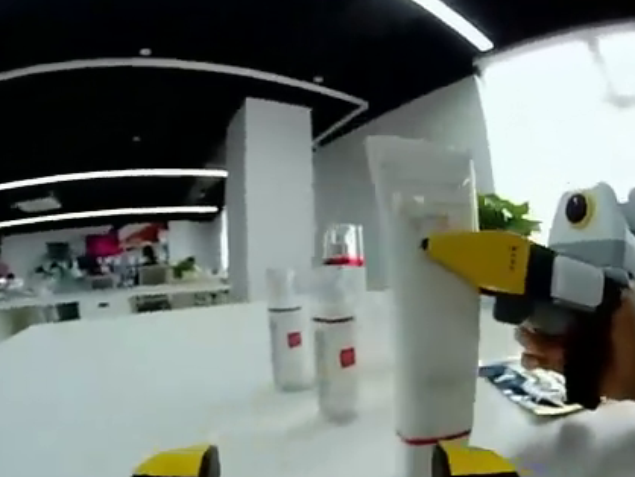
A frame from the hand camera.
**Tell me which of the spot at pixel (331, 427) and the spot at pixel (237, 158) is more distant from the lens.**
The spot at pixel (237, 158)

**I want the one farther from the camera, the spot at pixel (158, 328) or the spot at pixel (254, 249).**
The spot at pixel (254, 249)

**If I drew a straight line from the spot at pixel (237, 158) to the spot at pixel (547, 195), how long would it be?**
Approx. 277.2 cm

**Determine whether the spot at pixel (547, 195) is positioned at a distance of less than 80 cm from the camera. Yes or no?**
No

